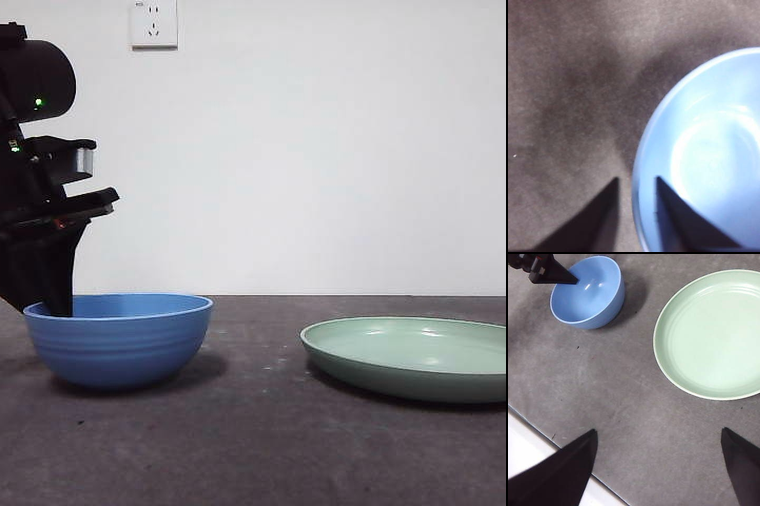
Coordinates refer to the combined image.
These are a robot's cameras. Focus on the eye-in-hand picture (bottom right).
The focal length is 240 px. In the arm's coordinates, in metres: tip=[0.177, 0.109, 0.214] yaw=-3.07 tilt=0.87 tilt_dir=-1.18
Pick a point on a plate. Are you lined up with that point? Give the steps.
Plate: pixel (732, 333)
Going straight down, the gripper lands at: (715, 468)
Offset right in the picture ≈ 0.042 m
Offset up in the picture ≈ 0.180 m
Picture right, in the arm's axes = (cos(yaw), sin(yaw)) = (cos(-3.07), sin(-3.07)) = (-0.997, -0.072)
Picture up, in the arm's axes = (-sin(yaw), cos(yaw)) = (0.072, -0.997)
Move = offset right × picture right + offset up × picture up = 0.042 × (-0.997, -0.072) + 0.180 × (0.072, -0.997) = (-0.029, -0.182) m
Goal = tip + move = (0.177, 0.109) + (-0.029, -0.182) = (0.148, -0.073) m
Length of the move = √((-0.029)² + (-0.182)²) = 0.184 m
Lined up (within 0.02 m)? 0.184 ≥ 0.02, so no
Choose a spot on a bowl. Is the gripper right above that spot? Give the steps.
Bowl: pixel (589, 291)
Going straight down, the gripper lands at: (715, 468)
Offset right in the picture ≈ -0.203 m
Offset up in the picture ≈ 0.322 m
Picture right, in the arm's axes = (cos(yaw), sin(yaw)) = (cos(-3.07), sin(-3.07)) = (-0.997, -0.072)
Picture up, in the arm's axes = (-sin(yaw), cos(yaw)) = (0.072, -0.997)
Move = offset right × picture right + offset up × picture up = -0.203 × (-0.997, -0.072) + 0.322 × (0.072, -0.997) = (0.226, -0.306) m
Goal = tip + move = (0.177, 0.109) + (0.226, -0.306) = (0.403, -0.197) m
Length of the move = √(0.226² + (-0.306)²) = 0.380 m
Lined up (within 0.02 m)? 0.380 ≥ 0.02, so no
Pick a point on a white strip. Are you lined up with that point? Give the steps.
White strip: pixel (518, 453)
Going straight down, the gripper lands at: (715, 468)
Offset right in the picture ≈ -0.308 m
Offset up in the picture ≈ 0.028 m
Picture right, in the arm's axes = (cos(yaw), sin(yaw)) = (cos(-3.07), sin(-3.07)) = (-0.997, -0.072)
Picture up, in the arm's axes = (-sin(yaw), cos(yaw)) = (0.072, -0.997)
Move = offset right × picture right + offset up × picture up = -0.308 × (-0.997, -0.072) + 0.028 × (0.072, -0.997) = (0.309, -0.006) m
Goal = tip + move = (0.177, 0.109) + (0.309, -0.006) = (0.486, 0.103) m
Length of the move = √(0.309² + (-0.006)²) = 0.309 m
Lined up (within 0.02 m)? 0.309 ≥ 0.02, so no
